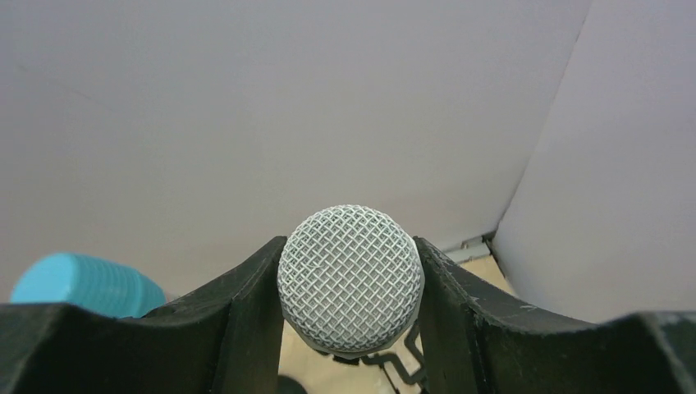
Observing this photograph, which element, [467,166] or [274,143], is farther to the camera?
[467,166]

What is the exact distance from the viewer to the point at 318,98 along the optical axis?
32.1 cm

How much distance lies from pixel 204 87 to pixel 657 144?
1.223 ft

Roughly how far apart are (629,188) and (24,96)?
505 mm

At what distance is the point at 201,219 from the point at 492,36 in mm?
355

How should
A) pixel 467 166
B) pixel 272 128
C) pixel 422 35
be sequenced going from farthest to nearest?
pixel 467 166
pixel 272 128
pixel 422 35

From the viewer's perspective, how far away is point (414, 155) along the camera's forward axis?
412mm

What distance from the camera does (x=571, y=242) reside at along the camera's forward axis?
0.427m

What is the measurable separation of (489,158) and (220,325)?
1.440ft

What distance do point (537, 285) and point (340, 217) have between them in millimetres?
511

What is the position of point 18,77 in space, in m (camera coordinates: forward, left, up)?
(0.247, 0.235, 0.087)

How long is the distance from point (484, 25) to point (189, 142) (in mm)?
281

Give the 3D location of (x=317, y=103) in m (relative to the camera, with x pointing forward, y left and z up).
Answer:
(0.324, 0.034, 0.090)

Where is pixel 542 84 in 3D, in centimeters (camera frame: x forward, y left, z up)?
(37.6, -20.0, 12.5)

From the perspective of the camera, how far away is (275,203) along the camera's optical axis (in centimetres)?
41.7

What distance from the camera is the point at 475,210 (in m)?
0.546

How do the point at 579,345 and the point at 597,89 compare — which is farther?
the point at 597,89

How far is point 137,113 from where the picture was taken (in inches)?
11.36

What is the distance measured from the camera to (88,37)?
23.7 cm

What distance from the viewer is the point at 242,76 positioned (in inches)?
11.26

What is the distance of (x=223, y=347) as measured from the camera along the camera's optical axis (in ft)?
0.234

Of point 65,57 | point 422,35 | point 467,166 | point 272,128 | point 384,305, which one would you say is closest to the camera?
point 384,305

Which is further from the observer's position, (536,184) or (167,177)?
(536,184)
